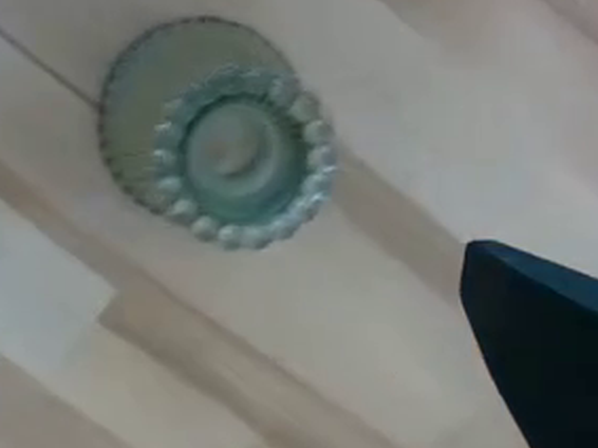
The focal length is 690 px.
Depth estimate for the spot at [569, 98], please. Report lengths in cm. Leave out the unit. 25.5
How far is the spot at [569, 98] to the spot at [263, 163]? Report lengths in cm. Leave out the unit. 15.0
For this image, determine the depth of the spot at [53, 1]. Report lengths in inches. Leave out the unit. 8.0
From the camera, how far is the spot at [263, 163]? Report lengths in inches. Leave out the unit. 5.9
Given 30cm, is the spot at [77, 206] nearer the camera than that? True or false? true
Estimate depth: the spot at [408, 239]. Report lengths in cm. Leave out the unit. 25.1
